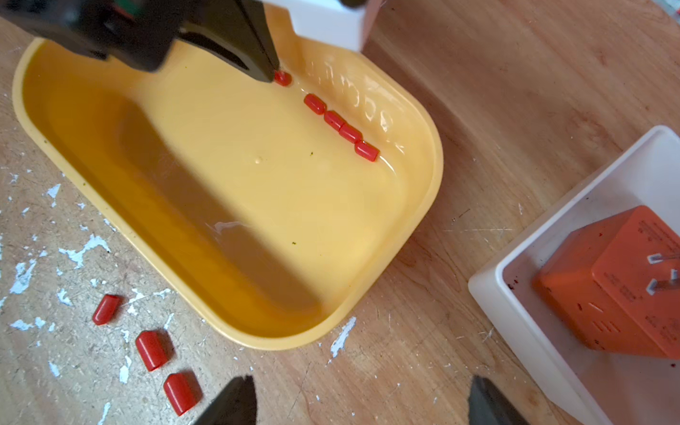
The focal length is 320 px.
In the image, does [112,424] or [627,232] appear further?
[112,424]

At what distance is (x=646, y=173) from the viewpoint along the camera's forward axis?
7.64 inches

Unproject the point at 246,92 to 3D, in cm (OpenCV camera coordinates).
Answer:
(-7.7, -9.3, 27.8)

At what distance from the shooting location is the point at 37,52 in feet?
0.690

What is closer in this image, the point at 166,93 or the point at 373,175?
the point at 373,175

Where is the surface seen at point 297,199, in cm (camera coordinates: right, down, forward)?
(-3.1, -0.9, 25.1)

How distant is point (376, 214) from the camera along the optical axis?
246 mm

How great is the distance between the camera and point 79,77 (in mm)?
238

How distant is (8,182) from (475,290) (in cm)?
34.8

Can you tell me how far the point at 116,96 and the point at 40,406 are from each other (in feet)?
0.670

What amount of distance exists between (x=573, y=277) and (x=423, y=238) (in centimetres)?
9.9

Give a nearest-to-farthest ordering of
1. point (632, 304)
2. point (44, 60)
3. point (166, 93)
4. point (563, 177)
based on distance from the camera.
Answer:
1. point (632, 304)
2. point (44, 60)
3. point (563, 177)
4. point (166, 93)

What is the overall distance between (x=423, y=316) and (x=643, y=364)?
0.137 meters

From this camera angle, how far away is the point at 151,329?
0.231 m

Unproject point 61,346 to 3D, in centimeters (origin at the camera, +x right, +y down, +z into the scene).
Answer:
(-18.3, 8.4, 23.0)

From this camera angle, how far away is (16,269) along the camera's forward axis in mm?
245

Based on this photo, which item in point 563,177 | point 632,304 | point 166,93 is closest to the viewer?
point 632,304

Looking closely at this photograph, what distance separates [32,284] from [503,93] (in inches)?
15.19

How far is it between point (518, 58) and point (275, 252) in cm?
26.9

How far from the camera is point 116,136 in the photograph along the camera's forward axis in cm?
26.7

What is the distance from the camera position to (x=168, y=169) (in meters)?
0.261

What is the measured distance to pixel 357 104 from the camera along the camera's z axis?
250 millimetres

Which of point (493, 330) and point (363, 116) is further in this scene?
point (363, 116)
